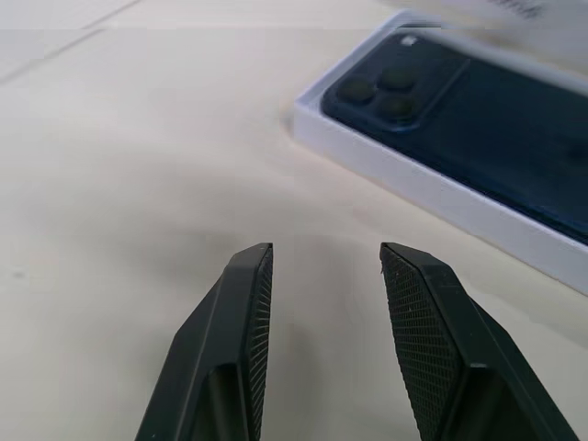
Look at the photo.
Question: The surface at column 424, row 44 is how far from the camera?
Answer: 6.8 in or so.

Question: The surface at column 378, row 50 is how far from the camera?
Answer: 6.7 in or so.

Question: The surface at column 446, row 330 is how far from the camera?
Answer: 2.5 in or so.

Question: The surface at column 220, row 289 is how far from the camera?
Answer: 2.8 in or so.

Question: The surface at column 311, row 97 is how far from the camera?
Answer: 6.1 in or so.

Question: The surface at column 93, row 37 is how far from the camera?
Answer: 8.0 in or so.

